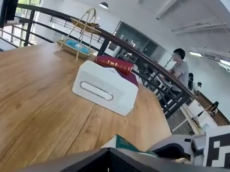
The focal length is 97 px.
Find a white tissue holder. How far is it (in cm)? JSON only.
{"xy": [104, 87], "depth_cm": 33.3}
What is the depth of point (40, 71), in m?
0.35
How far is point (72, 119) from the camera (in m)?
0.27
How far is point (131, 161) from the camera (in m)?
0.08
